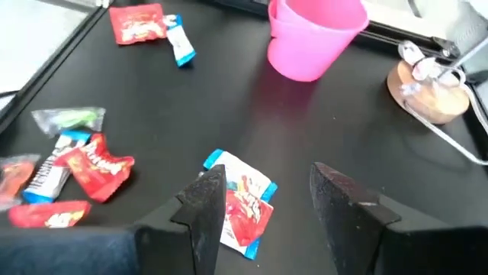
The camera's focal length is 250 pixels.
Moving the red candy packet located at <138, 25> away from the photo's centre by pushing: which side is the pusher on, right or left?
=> Right
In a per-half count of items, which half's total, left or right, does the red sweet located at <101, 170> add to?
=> Left
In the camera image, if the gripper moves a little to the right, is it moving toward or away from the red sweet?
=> Away from
